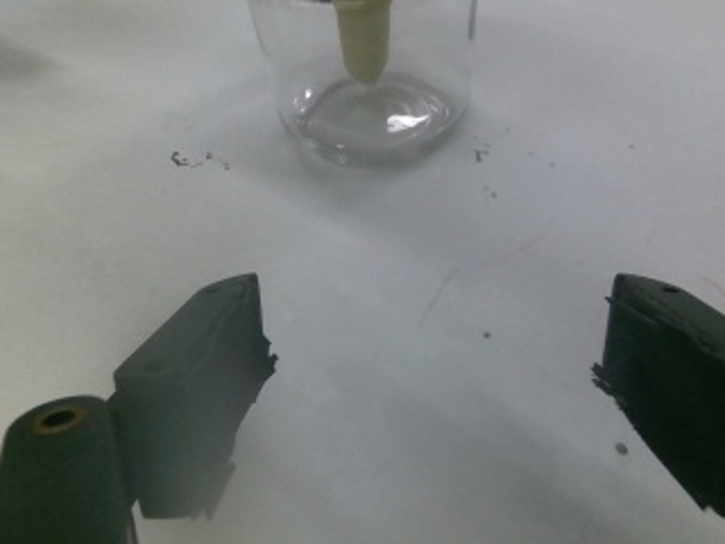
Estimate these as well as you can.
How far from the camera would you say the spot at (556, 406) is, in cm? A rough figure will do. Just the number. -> 13
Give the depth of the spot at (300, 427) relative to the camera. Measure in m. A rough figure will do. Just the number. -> 0.14
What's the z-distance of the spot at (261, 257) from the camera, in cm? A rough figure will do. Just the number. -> 18
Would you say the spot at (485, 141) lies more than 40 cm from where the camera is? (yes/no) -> no
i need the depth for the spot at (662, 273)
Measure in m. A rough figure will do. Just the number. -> 0.16
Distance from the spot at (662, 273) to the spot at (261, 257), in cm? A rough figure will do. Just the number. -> 14
